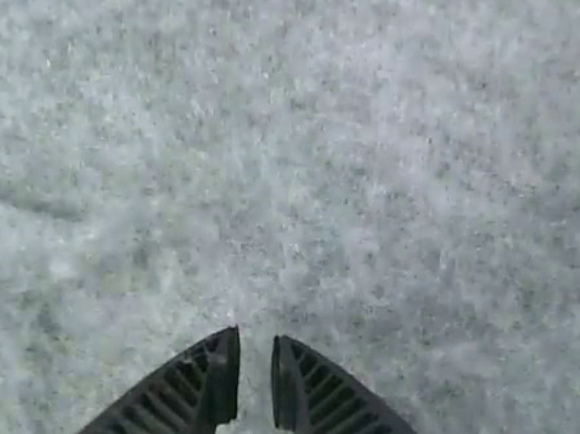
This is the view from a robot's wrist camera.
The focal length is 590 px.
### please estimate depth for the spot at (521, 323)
13.9 cm

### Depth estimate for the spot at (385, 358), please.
13.9 cm

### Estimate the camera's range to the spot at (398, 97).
15.0 cm

